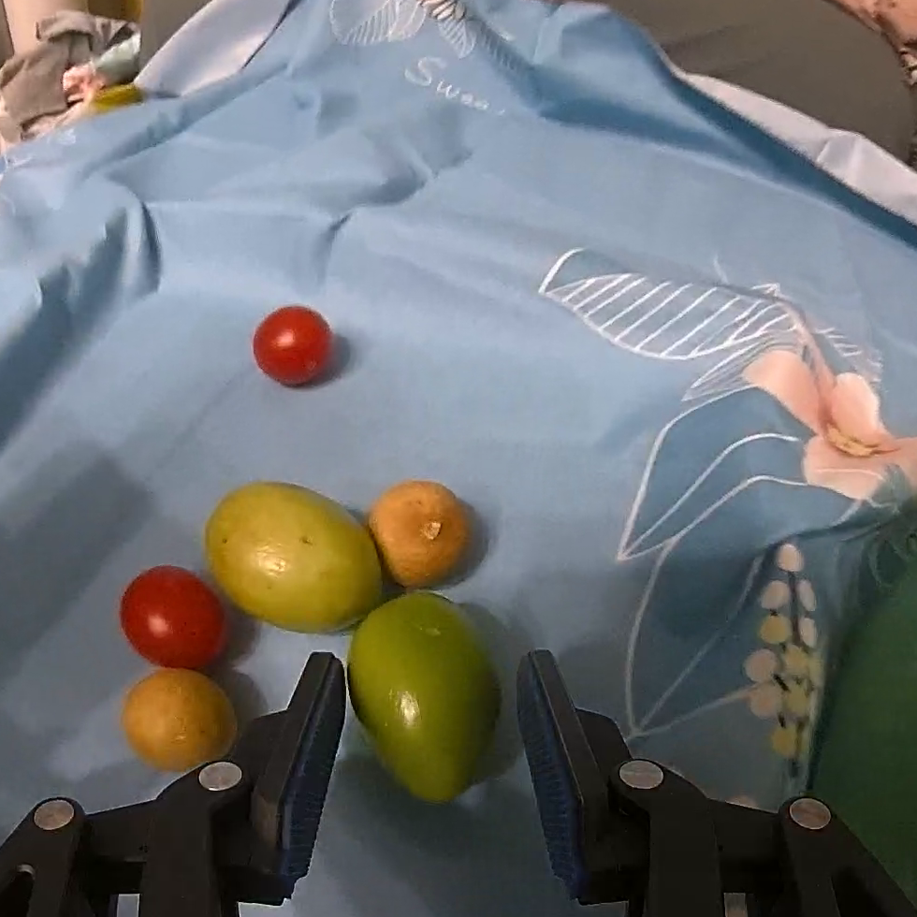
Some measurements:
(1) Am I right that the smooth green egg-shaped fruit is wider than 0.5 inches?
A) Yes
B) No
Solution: A
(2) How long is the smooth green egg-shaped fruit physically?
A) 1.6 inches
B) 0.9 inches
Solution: A
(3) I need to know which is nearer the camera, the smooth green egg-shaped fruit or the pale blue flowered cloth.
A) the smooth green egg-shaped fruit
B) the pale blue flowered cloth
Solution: A
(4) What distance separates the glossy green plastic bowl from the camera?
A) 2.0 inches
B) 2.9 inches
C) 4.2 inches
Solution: B
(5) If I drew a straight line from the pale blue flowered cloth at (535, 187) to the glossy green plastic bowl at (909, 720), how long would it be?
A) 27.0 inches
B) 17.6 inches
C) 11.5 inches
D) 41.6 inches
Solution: C
